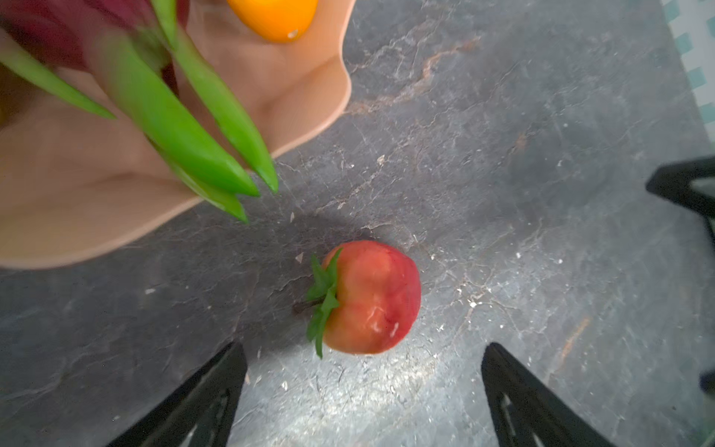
Would taping a card over the right half of the image leave the fruit bowl near <90, 190> mostly uncovered?
Answer:
yes
With col = 1 - int(2 * x / width), which index would the fruit bowl near <90, 190> get, column 1 or column 0?
Answer:
column 1
